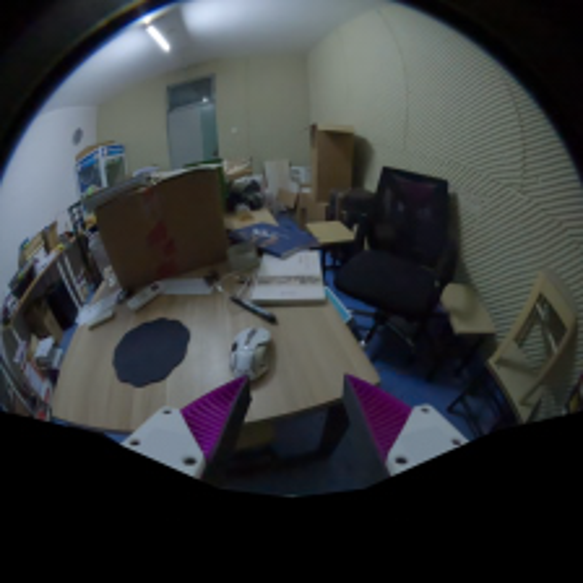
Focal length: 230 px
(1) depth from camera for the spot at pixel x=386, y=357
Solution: 121cm
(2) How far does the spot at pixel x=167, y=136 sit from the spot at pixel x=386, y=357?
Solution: 429cm
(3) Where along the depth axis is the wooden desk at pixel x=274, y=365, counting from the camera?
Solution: 40cm
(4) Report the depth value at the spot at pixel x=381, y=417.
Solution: 10cm
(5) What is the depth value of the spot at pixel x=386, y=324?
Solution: 132cm
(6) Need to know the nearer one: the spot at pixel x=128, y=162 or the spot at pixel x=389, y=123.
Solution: the spot at pixel x=389, y=123
